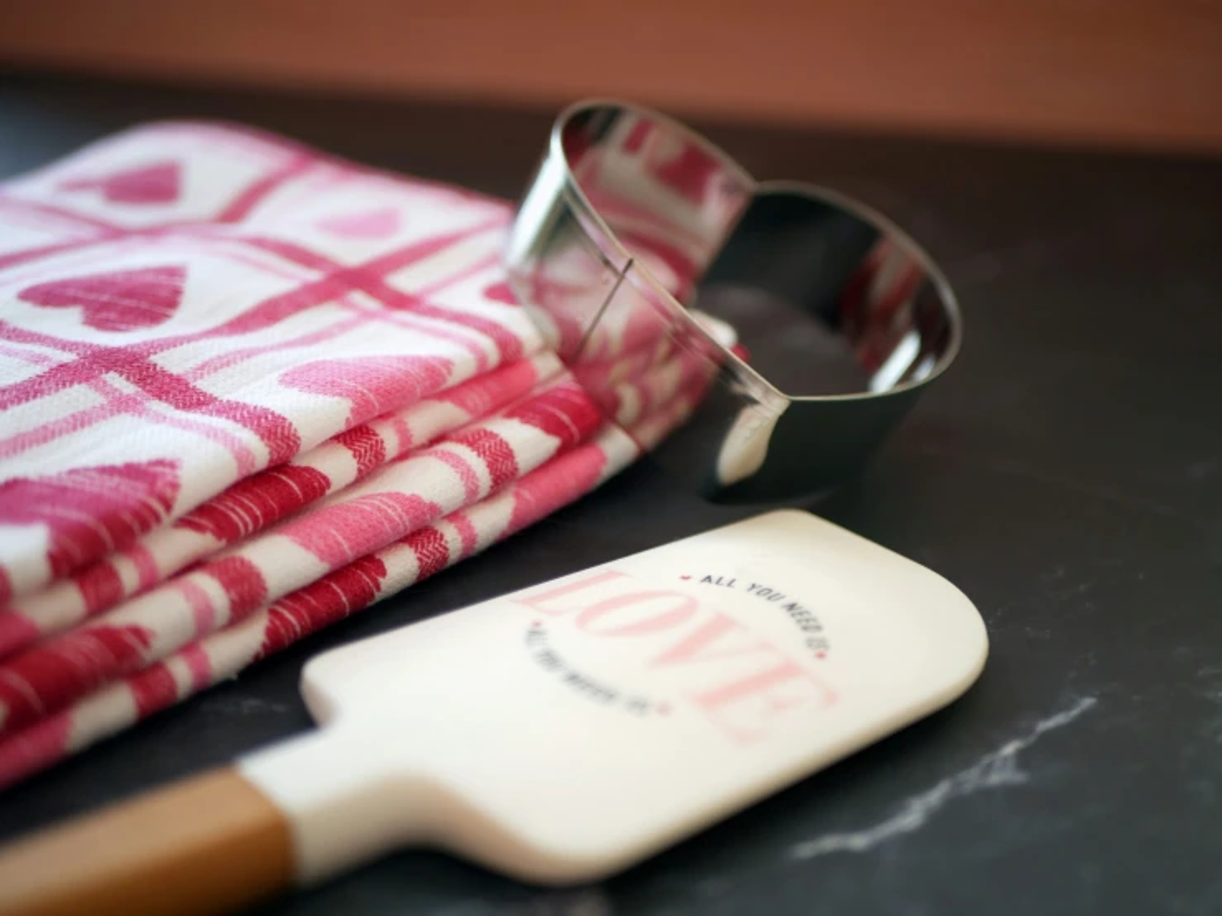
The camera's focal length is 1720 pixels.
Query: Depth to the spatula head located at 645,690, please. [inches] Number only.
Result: 7.9
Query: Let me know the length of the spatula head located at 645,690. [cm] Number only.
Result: 7.5
